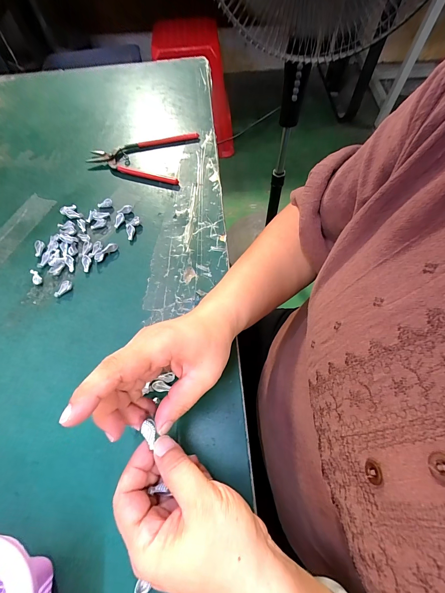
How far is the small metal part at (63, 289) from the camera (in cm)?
32.8
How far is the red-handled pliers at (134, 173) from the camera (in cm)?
43.7
